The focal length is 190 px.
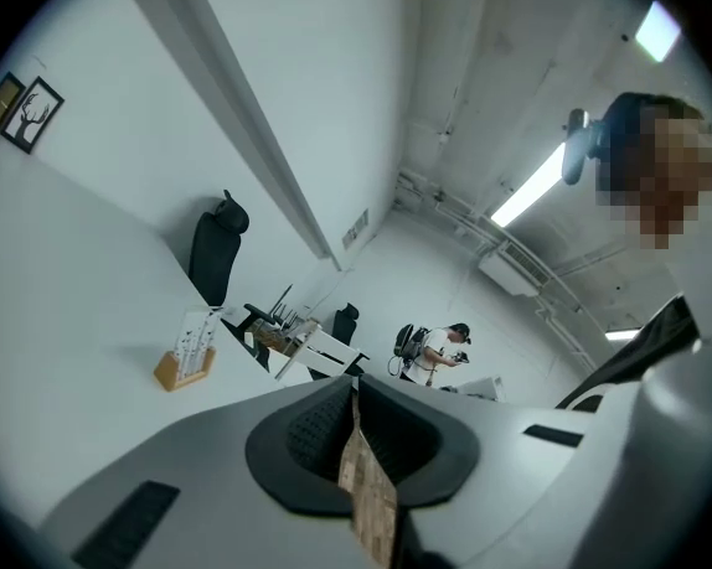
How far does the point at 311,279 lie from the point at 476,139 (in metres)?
2.55

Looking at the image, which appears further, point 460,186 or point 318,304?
point 318,304

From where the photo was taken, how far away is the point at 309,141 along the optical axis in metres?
0.96

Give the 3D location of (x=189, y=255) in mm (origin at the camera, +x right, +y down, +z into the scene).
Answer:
(-965, -174, 871)

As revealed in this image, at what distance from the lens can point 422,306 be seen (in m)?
2.78

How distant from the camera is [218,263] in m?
0.90

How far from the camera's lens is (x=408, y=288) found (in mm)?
2846

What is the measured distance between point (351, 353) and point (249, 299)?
1.13m

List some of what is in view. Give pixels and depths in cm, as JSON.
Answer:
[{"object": "card", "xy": [192, 337], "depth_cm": 24.2}]

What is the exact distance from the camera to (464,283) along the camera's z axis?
2.82 m

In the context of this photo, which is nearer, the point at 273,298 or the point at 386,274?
the point at 273,298

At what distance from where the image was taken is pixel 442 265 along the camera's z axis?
9.488 feet

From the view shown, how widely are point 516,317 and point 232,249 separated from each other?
3972mm

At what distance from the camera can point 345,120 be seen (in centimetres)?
105.7

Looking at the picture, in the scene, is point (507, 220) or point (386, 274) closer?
point (507, 220)

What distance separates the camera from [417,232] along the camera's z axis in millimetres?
3033

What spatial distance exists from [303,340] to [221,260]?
1300 mm

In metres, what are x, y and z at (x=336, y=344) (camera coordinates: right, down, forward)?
(-0.110, 0.340, 1.035)
